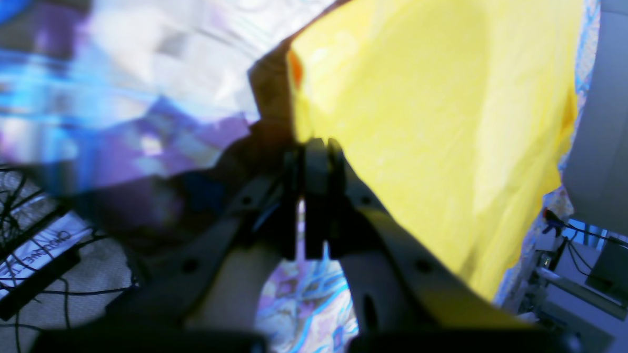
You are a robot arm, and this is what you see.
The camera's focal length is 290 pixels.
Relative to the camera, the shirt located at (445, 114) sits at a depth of 20 cm.
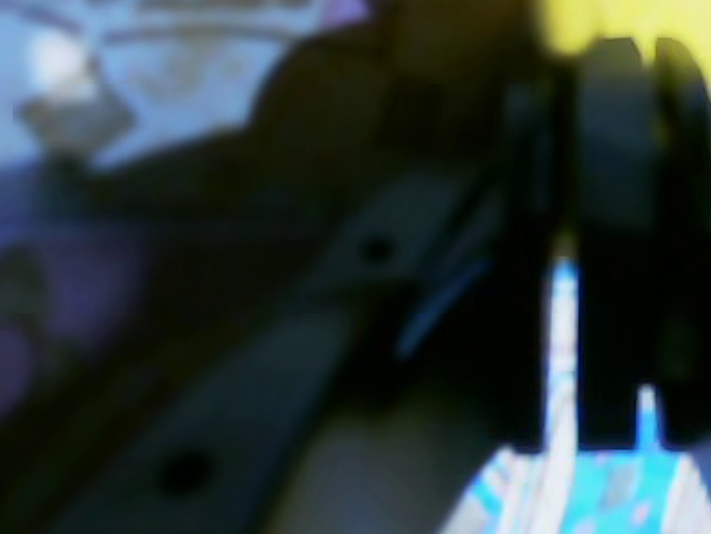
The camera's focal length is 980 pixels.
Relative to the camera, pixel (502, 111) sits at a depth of 11 cm.
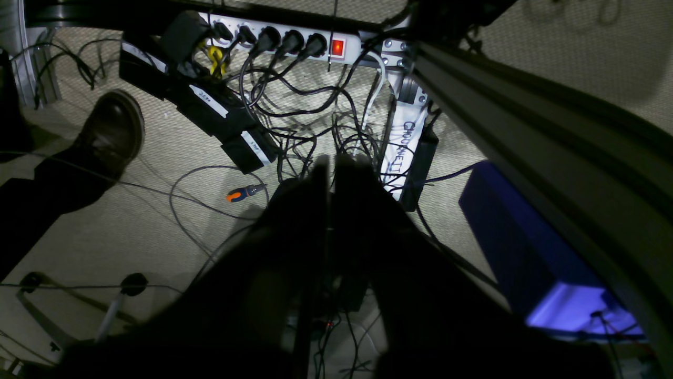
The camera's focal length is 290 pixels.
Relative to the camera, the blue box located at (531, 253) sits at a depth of 16 cm.
